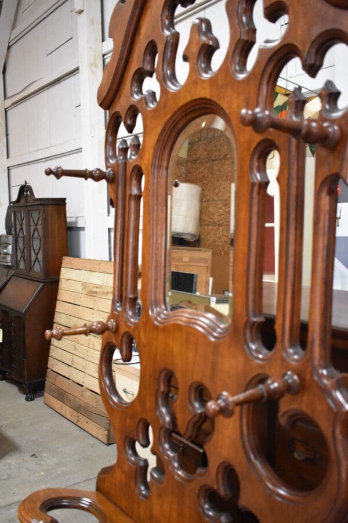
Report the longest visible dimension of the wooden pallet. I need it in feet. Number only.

3.5

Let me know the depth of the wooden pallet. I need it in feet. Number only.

15.1

